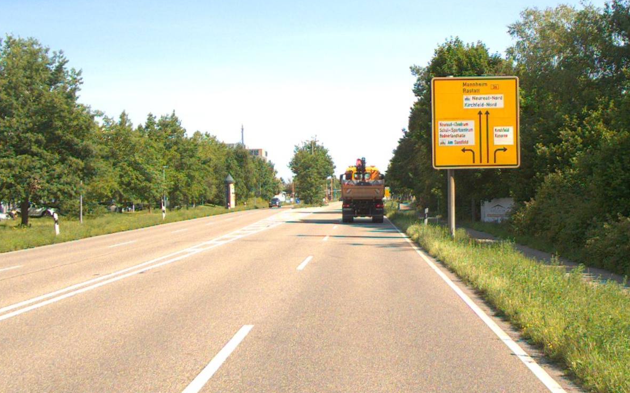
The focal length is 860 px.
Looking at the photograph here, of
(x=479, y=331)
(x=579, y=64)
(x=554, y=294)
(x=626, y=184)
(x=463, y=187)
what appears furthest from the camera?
(x=463, y=187)

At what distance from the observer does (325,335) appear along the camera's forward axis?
9.42 metres

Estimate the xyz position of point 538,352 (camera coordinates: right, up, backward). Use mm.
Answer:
(2200, -1472, -8295)

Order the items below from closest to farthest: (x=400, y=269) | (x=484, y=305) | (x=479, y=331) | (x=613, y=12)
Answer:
(x=479, y=331), (x=484, y=305), (x=400, y=269), (x=613, y=12)

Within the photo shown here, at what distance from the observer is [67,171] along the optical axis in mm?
56156

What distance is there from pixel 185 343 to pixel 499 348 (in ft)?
10.5

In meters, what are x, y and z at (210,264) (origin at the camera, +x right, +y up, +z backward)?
(-2.32, -1.45, -19.37)

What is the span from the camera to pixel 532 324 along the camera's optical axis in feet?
30.8

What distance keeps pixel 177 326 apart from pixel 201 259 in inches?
439

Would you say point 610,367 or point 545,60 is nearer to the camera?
point 610,367

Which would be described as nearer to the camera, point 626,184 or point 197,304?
point 197,304

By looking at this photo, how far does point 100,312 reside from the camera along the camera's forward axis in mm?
11388

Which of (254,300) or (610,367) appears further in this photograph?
(254,300)

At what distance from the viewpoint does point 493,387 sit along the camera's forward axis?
6901 millimetres

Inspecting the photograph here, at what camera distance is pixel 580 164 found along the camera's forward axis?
29779mm

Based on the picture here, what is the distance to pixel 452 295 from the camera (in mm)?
13022

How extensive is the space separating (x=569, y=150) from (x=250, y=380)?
27.9 metres

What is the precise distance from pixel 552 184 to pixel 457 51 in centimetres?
2060

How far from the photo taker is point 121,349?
340 inches

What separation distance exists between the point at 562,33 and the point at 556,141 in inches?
378

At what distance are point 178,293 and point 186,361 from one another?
5669 millimetres

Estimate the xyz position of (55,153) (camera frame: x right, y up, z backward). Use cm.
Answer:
(-1697, 269, -5785)

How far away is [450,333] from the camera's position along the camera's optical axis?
30.9 ft
